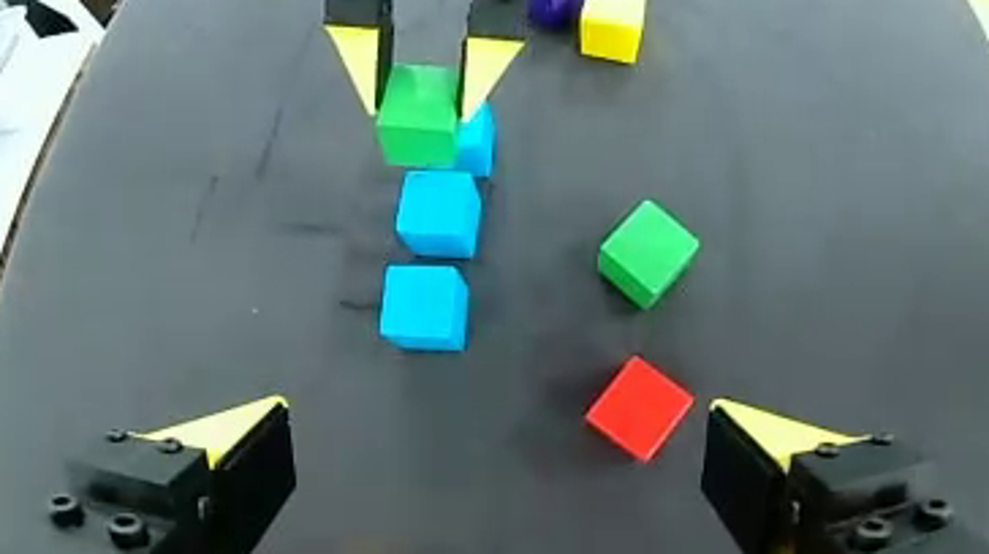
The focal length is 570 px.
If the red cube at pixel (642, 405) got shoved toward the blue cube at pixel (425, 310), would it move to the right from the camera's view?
no
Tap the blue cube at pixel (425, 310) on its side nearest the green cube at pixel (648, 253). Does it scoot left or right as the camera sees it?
left
